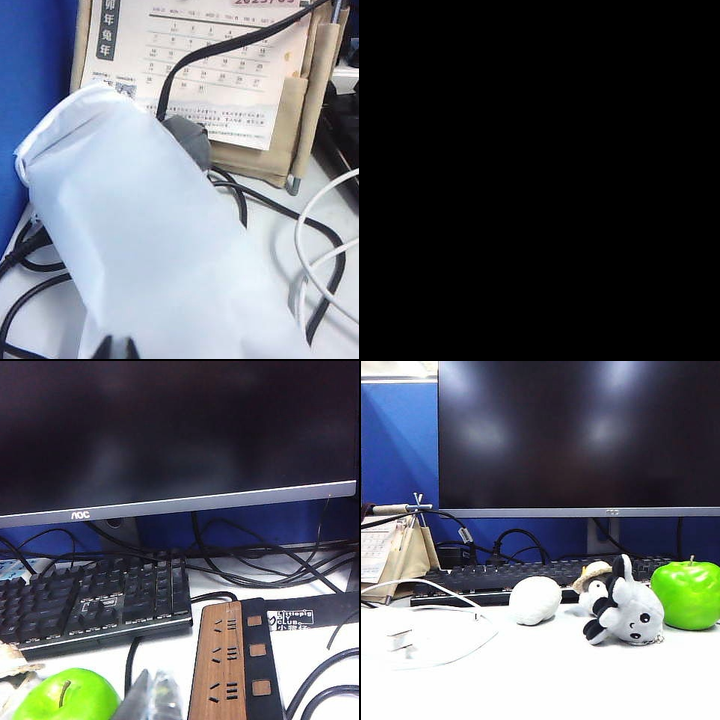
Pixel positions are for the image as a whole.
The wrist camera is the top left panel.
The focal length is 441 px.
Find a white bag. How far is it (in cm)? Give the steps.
Position in the image: (163, 263)
Endpoints: (82, 303), (242, 226)
Apparent span = √((242 − 82)² + (303 − 226)²) = 178 px
True span ≈ 8.9 cm
Depth = focal length × true span ÷ apparent span = 441 × 8.9 ÷ 178 = 22.1 cm
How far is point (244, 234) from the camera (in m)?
0.23
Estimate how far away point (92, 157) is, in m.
0.28
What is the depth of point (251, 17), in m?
0.31
